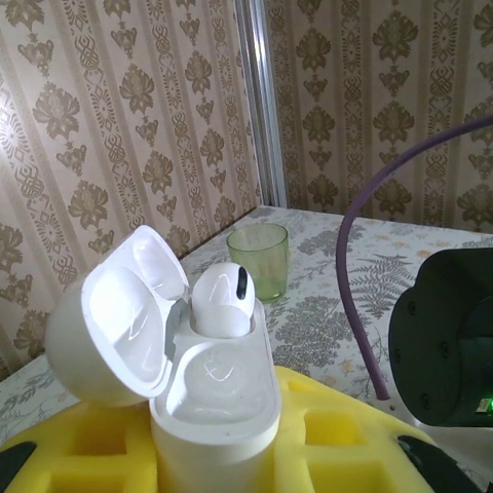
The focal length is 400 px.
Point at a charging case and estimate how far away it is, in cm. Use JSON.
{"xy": [123, 346], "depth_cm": 6.2}
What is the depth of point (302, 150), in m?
0.826
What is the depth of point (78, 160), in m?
0.568
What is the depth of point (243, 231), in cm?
56.6
